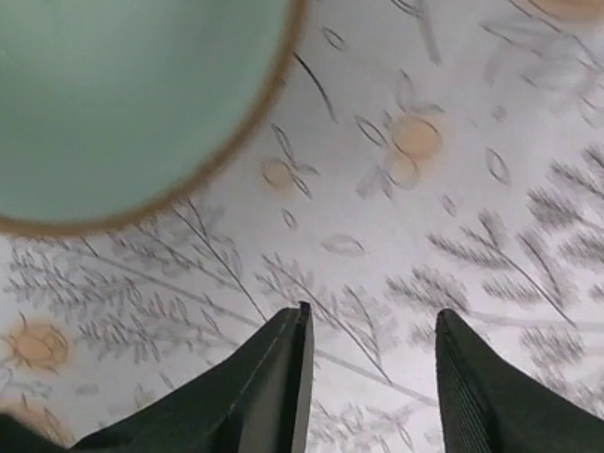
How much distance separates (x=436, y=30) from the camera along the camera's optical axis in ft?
0.558

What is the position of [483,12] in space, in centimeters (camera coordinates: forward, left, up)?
(16.6, -4.8, 5.7)

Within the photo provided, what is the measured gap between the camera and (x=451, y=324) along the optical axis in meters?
0.126

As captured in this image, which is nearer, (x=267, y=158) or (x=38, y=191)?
(x=38, y=191)

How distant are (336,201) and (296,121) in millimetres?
26

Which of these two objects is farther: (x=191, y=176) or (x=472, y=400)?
(x=191, y=176)

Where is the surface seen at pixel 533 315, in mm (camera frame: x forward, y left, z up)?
(184, -69, -27)

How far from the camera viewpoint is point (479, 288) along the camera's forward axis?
187mm

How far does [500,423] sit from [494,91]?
0.116 metres

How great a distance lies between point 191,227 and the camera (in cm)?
20.4

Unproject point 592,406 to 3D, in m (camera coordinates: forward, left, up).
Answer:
(0.187, -0.090, -0.056)

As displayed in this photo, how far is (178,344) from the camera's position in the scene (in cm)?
21.7

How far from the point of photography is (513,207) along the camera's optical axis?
0.178 meters

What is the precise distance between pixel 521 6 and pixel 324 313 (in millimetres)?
106

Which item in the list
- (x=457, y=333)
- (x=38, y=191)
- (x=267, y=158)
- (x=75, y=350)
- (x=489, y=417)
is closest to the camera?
(x=489, y=417)

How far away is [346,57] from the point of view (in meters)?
0.178

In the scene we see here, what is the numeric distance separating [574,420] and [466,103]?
11.3 centimetres

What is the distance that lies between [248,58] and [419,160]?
0.238 feet

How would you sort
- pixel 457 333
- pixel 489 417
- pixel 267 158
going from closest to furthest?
pixel 489 417, pixel 457 333, pixel 267 158

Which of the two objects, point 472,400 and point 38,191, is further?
point 38,191

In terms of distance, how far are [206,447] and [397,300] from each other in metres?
0.130

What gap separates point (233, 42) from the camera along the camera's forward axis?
129 millimetres

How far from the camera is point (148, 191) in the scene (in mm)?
136
